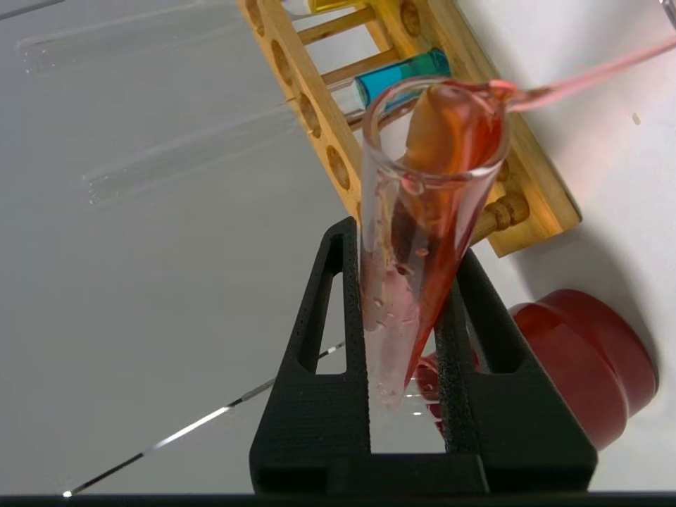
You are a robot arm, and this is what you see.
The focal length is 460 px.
Point (601, 117) vs point (156, 197): is the first one farther from the camera?
nope
quick q: point (74, 58) under 1000 mm from the cam?
yep
What's the depth of point (31, 108) in this frame in mm?
409 mm
Say whether point (182, 396) is located less than 160 mm from the camera that shot this.
nope
